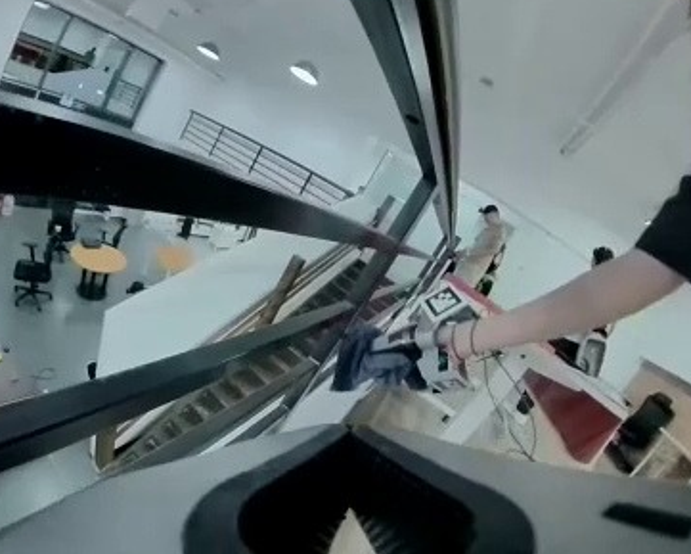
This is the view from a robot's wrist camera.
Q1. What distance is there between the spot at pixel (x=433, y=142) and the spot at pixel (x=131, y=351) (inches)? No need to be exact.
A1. ~99 in.

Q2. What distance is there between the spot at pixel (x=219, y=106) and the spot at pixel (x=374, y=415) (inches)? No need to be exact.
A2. ~319 in.

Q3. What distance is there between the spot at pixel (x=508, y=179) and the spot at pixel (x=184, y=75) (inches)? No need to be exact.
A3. ~324 in.

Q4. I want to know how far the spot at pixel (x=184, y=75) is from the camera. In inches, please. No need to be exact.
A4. ~247 in.

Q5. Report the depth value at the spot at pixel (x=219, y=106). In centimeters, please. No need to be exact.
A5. ~662 cm.

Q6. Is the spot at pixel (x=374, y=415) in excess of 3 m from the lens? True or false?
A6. False.

